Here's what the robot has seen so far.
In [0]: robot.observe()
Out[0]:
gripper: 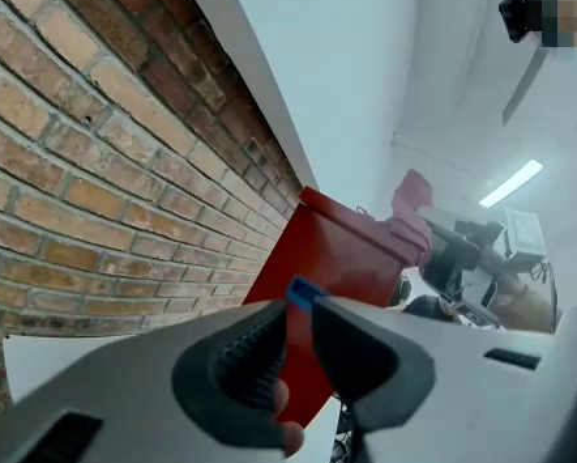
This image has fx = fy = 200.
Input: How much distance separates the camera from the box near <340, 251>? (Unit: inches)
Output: 10.8 inches
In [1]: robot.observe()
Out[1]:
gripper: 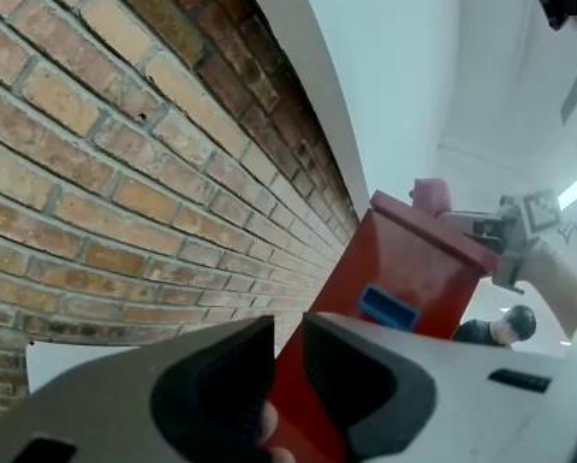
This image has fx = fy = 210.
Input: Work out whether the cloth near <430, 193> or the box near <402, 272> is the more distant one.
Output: The cloth
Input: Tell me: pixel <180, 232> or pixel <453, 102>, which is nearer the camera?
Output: Pixel <180, 232>
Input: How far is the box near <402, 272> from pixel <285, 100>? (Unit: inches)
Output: 16.1 inches
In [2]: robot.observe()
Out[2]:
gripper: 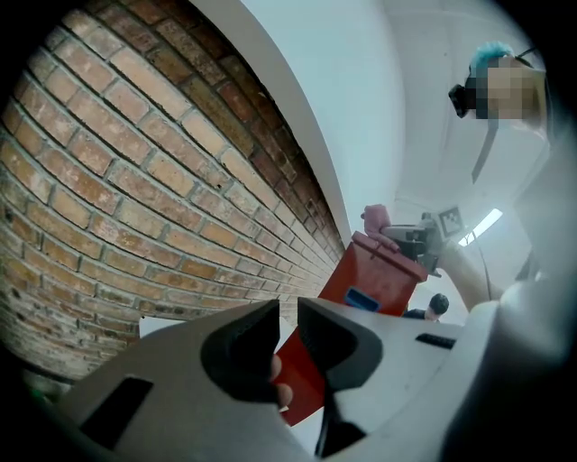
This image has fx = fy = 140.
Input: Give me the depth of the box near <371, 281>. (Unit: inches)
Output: 10.4 inches
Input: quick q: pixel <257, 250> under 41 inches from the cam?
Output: Yes
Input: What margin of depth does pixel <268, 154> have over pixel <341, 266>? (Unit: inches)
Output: 2.1 inches
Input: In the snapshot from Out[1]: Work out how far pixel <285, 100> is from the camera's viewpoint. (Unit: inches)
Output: 16.5 inches
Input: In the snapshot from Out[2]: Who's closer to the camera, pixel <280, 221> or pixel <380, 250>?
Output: Pixel <380, 250>
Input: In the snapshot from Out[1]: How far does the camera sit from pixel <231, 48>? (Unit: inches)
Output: 10.9 inches
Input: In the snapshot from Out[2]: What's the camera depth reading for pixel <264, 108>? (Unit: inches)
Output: 11.6 inches
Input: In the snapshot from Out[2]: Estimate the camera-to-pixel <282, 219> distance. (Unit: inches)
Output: 20.1 inches
